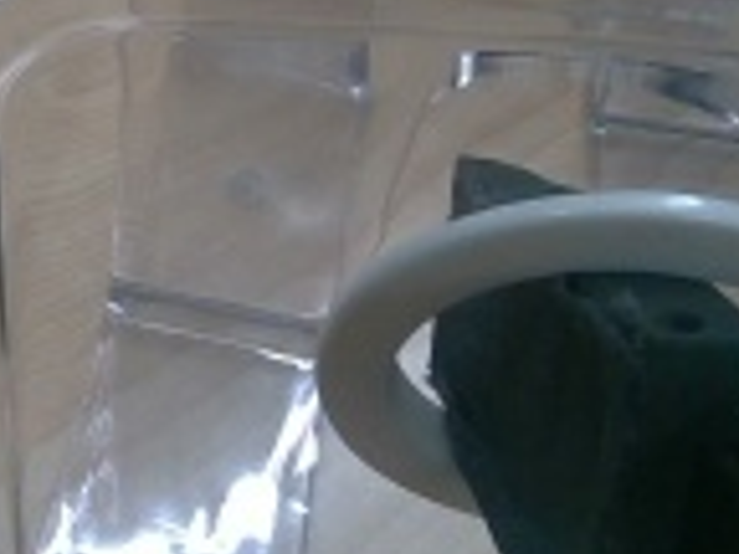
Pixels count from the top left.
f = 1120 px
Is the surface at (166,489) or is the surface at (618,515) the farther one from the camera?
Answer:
the surface at (166,489)
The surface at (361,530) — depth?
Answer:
8.0 in
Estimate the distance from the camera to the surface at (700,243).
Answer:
3.6 in
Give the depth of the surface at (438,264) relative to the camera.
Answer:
3.7 in
